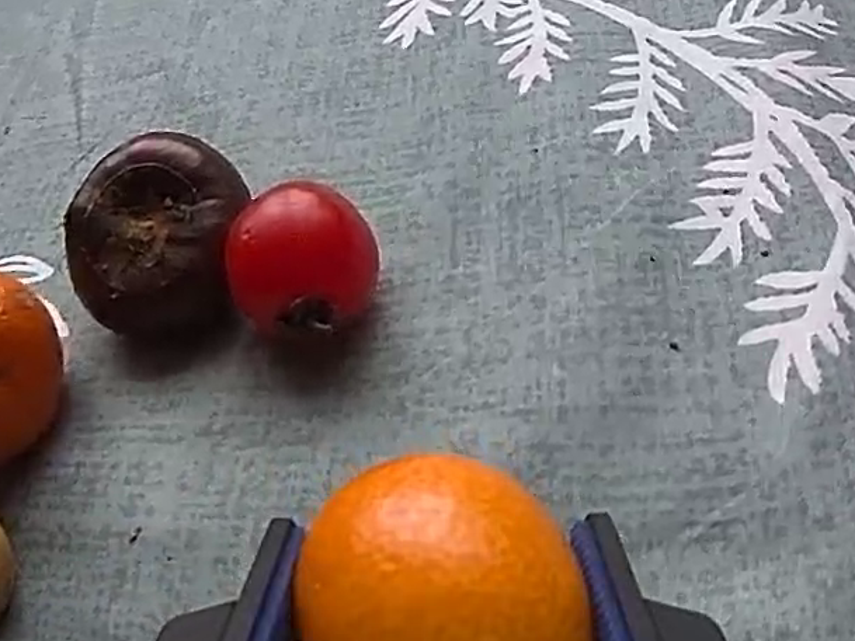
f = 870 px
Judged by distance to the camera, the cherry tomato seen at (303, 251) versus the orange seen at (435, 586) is farther.
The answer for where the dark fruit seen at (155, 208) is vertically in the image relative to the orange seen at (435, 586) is up.
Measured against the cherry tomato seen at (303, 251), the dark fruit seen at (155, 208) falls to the left in the image.
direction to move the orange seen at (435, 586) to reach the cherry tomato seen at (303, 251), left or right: left
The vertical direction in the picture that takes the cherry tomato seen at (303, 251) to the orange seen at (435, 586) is down.
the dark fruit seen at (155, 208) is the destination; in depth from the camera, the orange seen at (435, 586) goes farther
